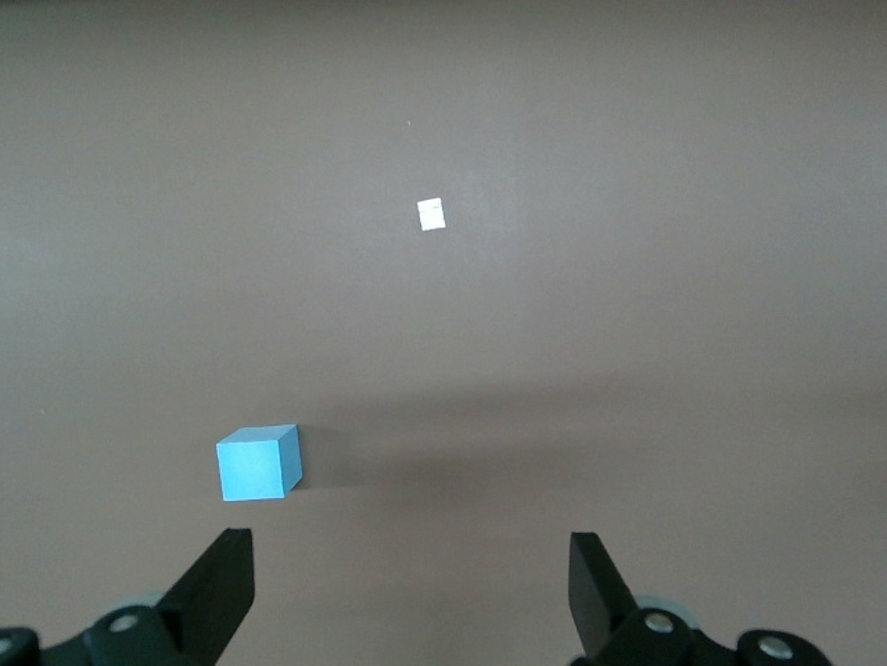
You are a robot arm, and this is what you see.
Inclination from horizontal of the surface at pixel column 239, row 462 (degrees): 5
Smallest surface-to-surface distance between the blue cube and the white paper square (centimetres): 24.1
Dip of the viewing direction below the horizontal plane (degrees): 82
